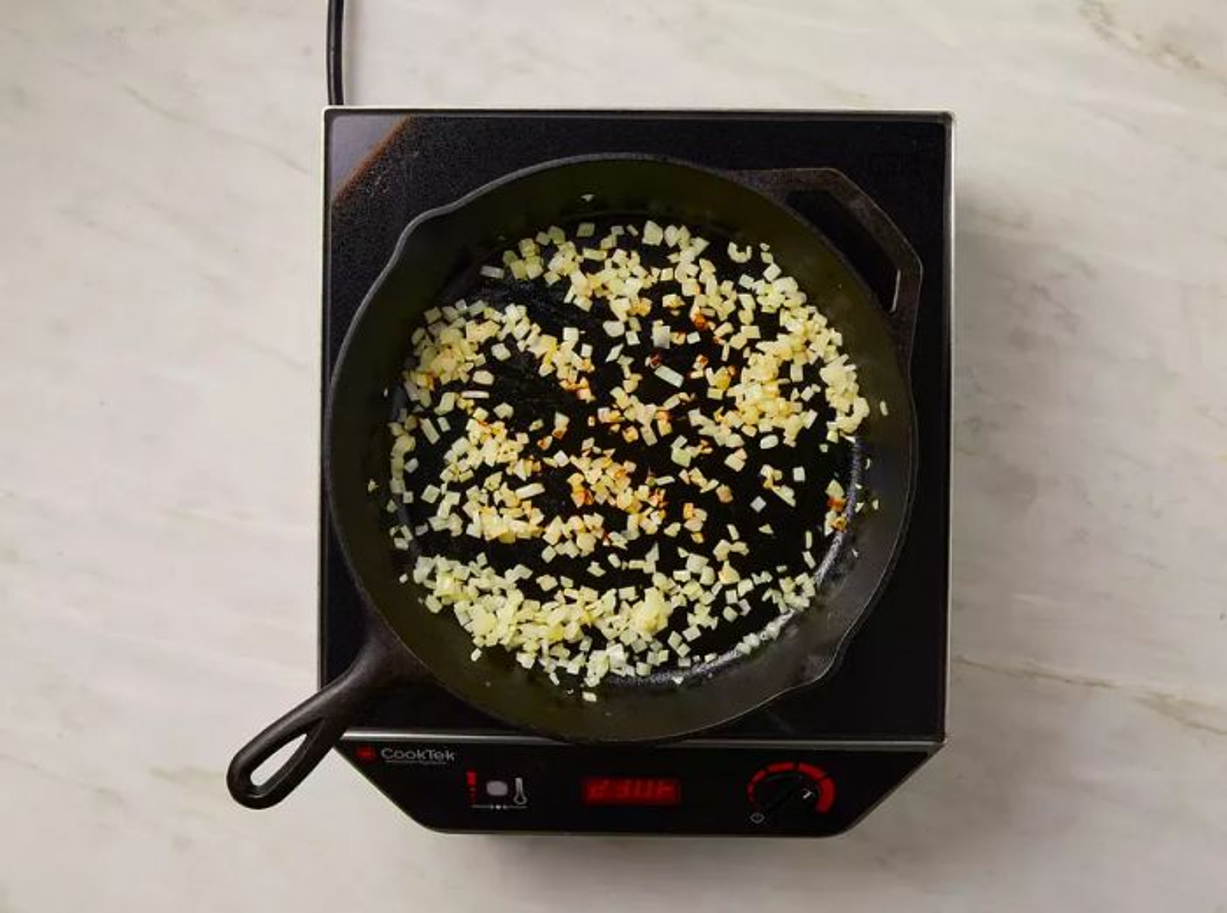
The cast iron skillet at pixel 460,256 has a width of 13.0 inches.
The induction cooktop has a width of 13.8 inches.
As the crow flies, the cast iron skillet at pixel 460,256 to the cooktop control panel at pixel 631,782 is 12.2 inches.
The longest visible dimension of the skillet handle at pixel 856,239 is 4.1 inches.
